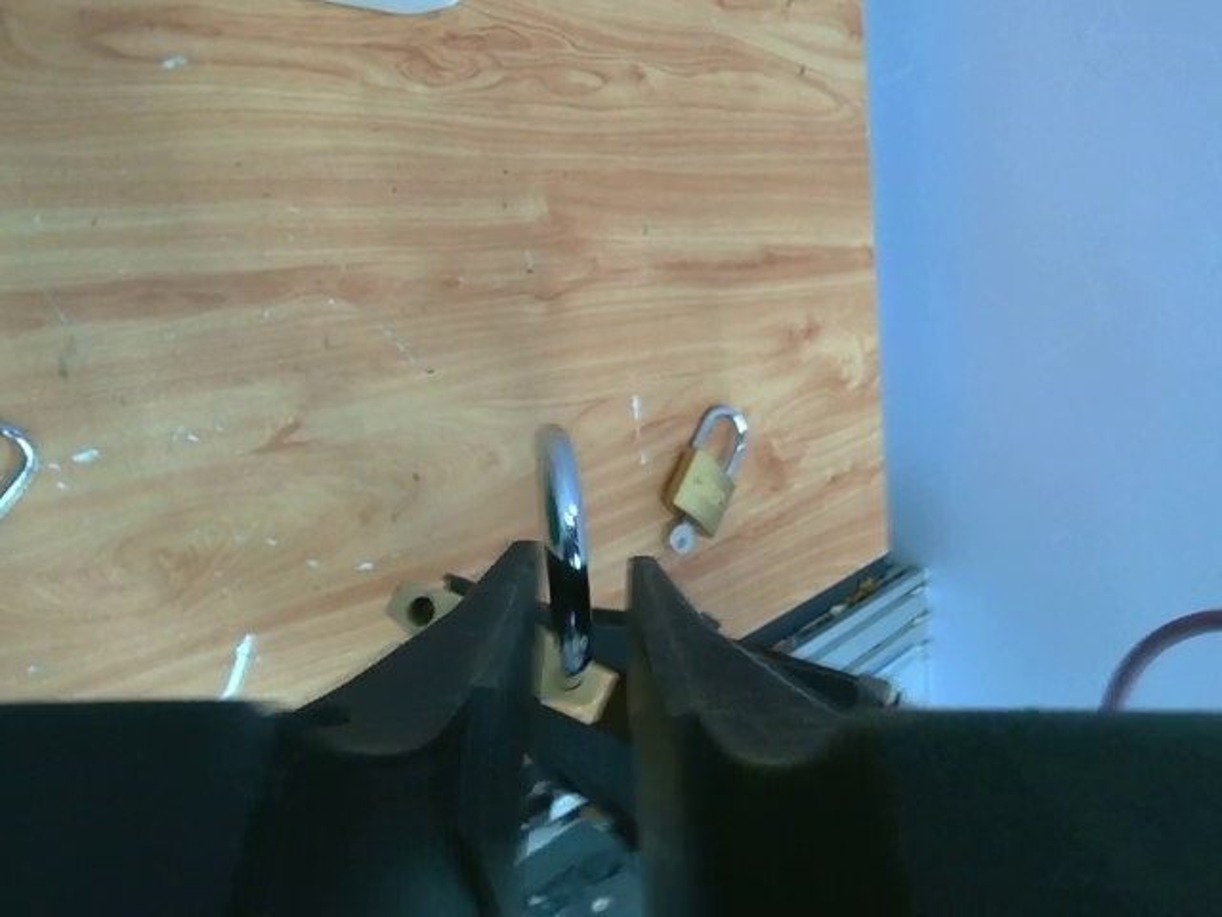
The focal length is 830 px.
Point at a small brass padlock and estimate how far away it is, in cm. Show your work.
Position in the image: (703, 478)
Edge pixels: (676, 549), (733, 407)
Span in the image = √((733 − 676)² + (549 − 407)²) = 153 px
True span ≈ 10.4 cm
Depth = focal length × true span / span in the image = 830 × 10.4 / 153 = 56.4 cm
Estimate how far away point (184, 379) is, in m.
0.321
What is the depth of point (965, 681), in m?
0.772
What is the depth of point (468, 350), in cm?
40.9
